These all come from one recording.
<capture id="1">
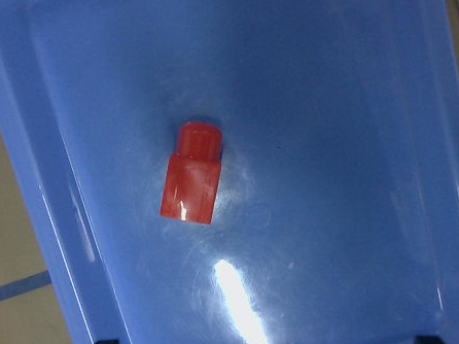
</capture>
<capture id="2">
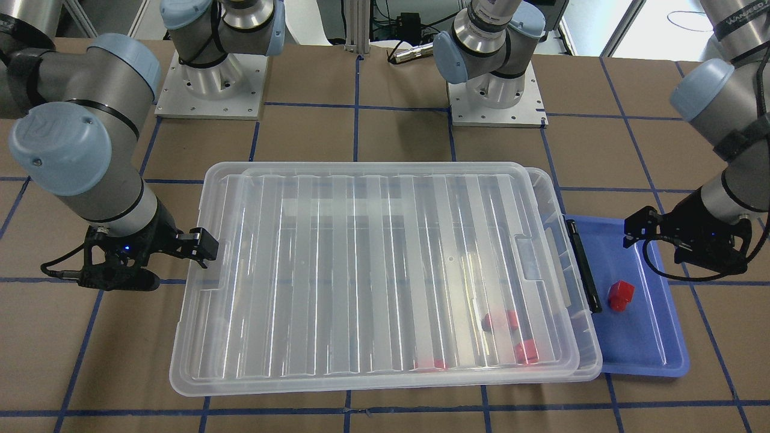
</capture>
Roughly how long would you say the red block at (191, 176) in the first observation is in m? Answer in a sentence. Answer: I make the red block at (191, 176) in the first observation about 0.060 m.
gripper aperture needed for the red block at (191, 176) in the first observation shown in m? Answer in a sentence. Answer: That'd be about 0.031 m.
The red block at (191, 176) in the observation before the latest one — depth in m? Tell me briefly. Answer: About 0.278 m.
